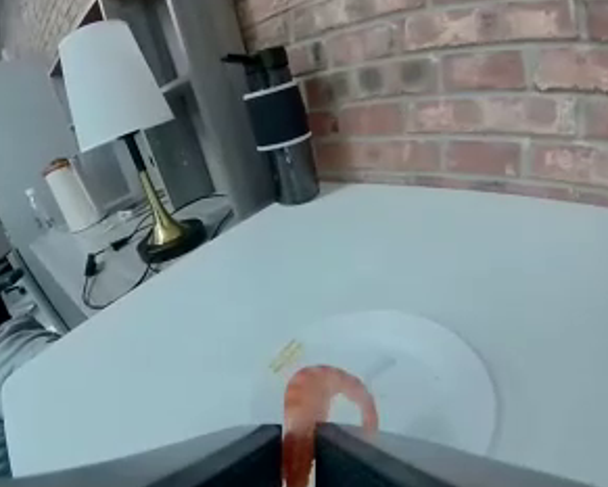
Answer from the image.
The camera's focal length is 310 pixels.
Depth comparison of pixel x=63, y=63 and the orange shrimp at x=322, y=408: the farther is pixel x=63, y=63.
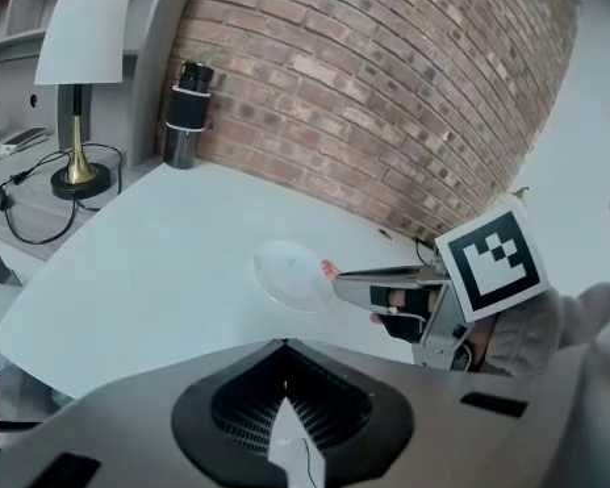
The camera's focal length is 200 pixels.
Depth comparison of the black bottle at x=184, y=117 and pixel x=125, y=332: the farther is the black bottle at x=184, y=117.
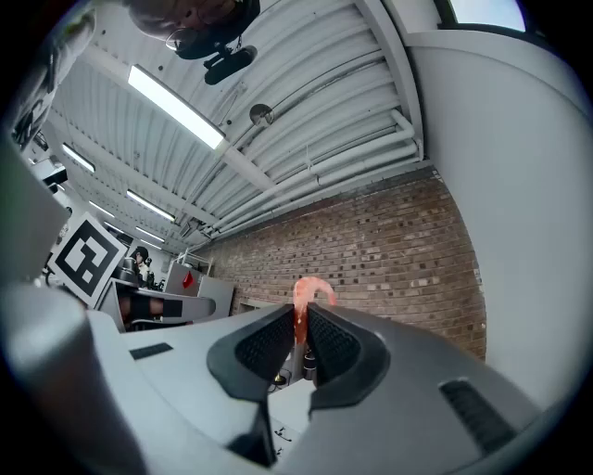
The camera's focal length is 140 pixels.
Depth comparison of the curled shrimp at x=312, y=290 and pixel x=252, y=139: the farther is pixel x=252, y=139.
